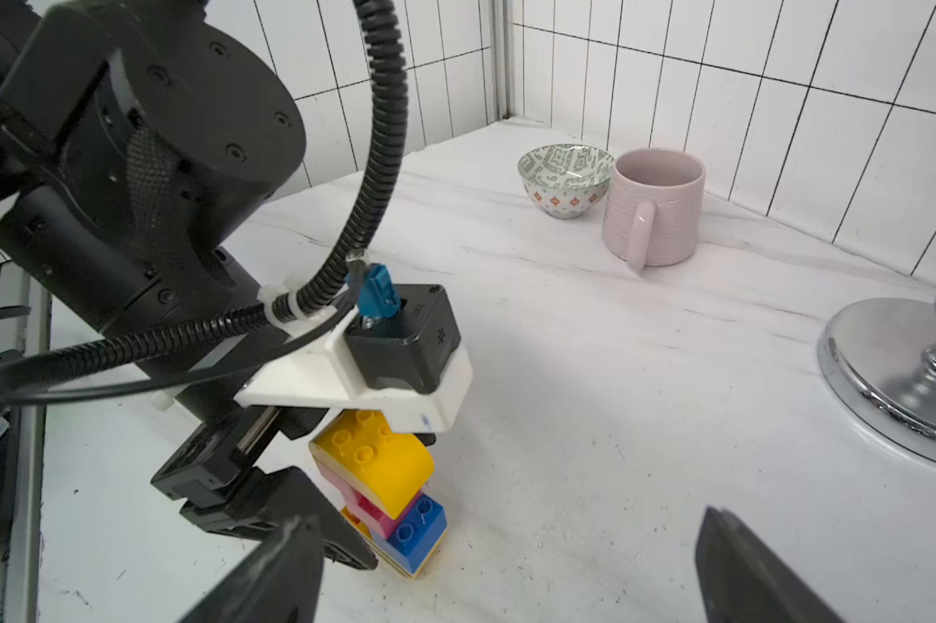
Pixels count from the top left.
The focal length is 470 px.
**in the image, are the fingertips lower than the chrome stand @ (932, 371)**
yes

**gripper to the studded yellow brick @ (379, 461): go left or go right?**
left

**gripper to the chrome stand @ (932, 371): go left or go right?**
right

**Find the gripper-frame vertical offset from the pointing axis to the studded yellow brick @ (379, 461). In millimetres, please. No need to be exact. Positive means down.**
93

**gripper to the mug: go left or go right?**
right

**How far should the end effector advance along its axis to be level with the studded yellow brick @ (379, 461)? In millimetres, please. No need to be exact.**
108

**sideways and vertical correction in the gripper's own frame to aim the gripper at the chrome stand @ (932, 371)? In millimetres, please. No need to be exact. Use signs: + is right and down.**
[314, 123]

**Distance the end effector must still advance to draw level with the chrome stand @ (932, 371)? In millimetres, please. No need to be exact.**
219

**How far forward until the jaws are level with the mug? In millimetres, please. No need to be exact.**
365

